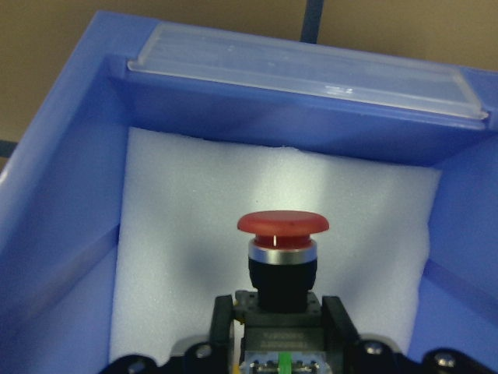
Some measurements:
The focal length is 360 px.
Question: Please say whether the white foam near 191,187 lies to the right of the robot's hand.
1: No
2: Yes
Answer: 1

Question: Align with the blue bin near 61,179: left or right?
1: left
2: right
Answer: 1

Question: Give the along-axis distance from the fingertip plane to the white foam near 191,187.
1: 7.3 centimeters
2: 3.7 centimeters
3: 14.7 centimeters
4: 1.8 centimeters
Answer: 2

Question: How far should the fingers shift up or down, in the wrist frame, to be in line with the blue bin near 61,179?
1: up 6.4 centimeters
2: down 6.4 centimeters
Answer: 1

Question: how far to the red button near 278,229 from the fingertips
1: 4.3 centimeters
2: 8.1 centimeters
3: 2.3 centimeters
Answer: 1

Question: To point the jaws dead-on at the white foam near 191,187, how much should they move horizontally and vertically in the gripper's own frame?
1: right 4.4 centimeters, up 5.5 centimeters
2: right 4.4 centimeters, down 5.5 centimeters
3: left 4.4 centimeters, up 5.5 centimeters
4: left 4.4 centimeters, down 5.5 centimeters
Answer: 3

